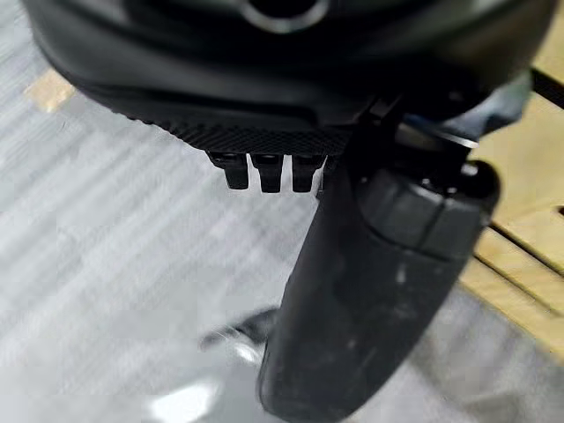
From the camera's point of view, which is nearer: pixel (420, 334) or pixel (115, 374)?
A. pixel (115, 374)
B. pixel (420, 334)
B. pixel (420, 334)
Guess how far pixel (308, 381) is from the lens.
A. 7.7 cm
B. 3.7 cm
A. 7.7 cm
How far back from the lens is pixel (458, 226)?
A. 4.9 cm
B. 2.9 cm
A. 4.9 cm
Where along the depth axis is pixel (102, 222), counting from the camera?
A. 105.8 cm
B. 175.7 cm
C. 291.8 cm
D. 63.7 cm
D. 63.7 cm
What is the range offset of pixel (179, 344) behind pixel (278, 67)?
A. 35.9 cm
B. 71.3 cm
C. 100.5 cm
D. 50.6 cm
D. 50.6 cm
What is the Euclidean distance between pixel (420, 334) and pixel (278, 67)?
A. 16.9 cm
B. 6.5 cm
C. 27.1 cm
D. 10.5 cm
B. 6.5 cm
